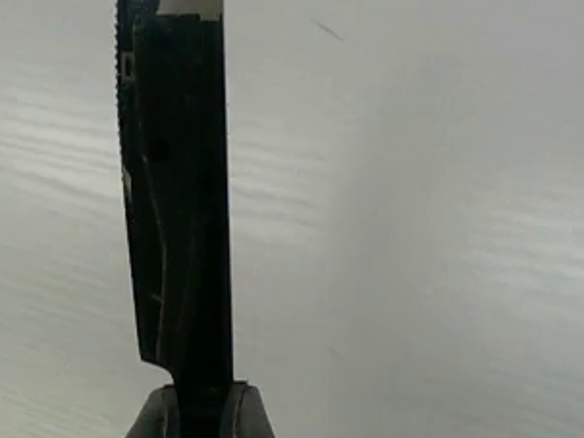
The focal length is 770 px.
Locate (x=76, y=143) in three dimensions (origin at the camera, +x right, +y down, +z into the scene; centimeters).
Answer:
(-7.6, -2.6, 26.8)

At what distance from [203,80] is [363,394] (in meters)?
0.164

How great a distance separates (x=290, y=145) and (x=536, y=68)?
0.079m

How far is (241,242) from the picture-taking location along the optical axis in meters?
0.258

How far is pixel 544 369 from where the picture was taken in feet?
0.793

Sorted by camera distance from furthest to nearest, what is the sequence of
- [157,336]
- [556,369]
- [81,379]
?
1. [81,379]
2. [556,369]
3. [157,336]

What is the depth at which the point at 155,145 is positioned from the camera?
0.112 metres

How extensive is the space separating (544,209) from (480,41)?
0.183 feet

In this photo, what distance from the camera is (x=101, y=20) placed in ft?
0.878

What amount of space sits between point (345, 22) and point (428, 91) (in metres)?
0.035

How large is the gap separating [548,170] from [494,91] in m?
0.030

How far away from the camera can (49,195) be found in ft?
0.883

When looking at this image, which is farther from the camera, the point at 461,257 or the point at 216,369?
the point at 461,257

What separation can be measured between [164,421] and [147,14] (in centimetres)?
6.0

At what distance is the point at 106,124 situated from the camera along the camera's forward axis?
0.875ft

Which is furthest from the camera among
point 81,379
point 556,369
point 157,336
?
point 81,379

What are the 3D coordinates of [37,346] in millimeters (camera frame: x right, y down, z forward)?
(-93, 46, 269)

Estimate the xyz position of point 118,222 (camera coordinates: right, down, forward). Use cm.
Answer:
(-6.1, 0.2, 26.5)

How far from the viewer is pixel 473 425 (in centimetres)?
24.5

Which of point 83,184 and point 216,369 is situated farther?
point 83,184

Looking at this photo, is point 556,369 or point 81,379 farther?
point 81,379

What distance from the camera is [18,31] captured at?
0.895 feet

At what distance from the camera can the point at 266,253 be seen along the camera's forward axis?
10.09 inches
